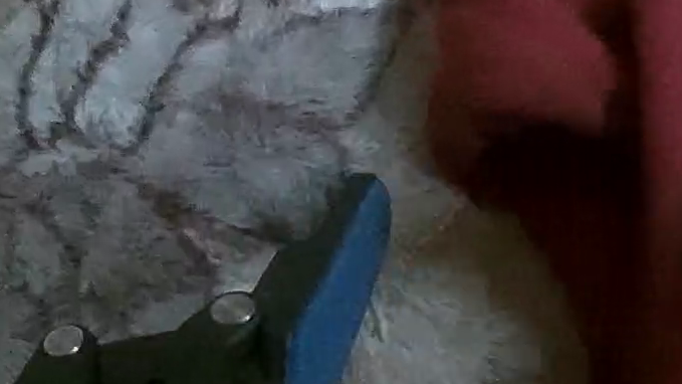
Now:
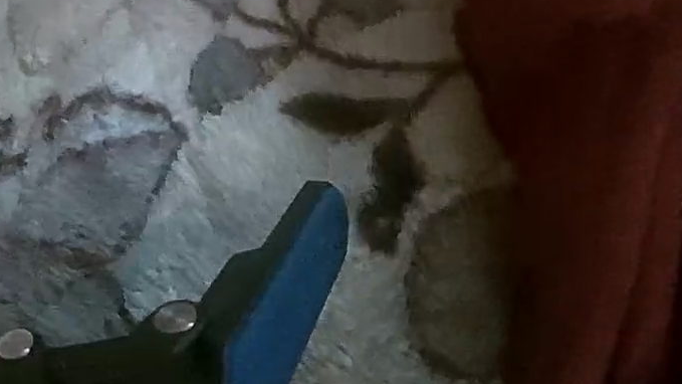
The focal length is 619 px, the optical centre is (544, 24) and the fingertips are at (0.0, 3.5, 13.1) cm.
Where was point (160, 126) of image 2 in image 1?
[392, 1]
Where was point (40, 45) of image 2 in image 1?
out of view
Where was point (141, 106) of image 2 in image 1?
out of view
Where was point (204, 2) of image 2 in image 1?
out of view
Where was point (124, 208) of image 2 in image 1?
[359, 77]
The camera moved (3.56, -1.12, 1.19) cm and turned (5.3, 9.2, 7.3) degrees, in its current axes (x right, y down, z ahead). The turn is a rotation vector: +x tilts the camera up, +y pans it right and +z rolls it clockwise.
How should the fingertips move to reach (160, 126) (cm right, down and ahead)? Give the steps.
In image 1: (392, 1)
Lens distortion: too large to triangulate
Depth by eye ≈ 13.2 cm
Right of the camera ≈ -9.6 cm
Down from the camera ≈ 2.5 cm
From the fingertips = (right, down, depth) - fingertips = (-9.6, 2.5, 13.2) - (0.0, 3.5, 13.1) = (-9.6, -1.0, 0.1) cm
If I closed now, would that point be between the fingertips? no
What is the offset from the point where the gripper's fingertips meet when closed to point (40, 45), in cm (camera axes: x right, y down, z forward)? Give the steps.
In image 1: out of view, so can't triangulate
Depth by eye ≈ 14.1 cm
Right of the camera ≈ -15.2 cm
Down from the camera ≈ 0.6 cm
From the fingertips = (right, down, depth) - fingertips = (-15.2, 0.6, 14.1) - (0.0, 3.5, 13.1) = (-15.2, -2.9, 1.0) cm
If I closed now, would that point be between the fingertips? no
